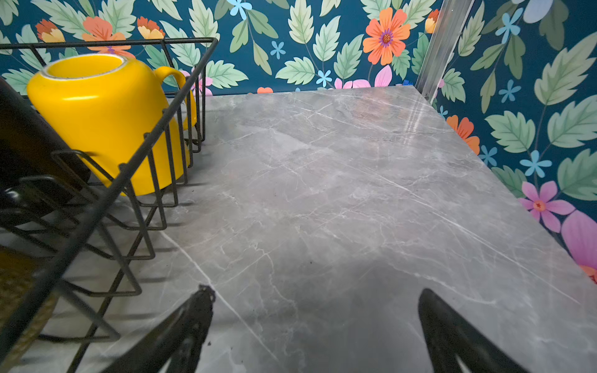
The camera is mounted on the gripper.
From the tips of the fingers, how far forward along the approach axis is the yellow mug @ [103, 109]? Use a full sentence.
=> For the fingertips to be even with the yellow mug @ [103, 109], the arm must advance 0.094 m.
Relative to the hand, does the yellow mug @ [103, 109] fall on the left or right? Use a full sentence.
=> The yellow mug @ [103, 109] is positioned to the gripper's left.
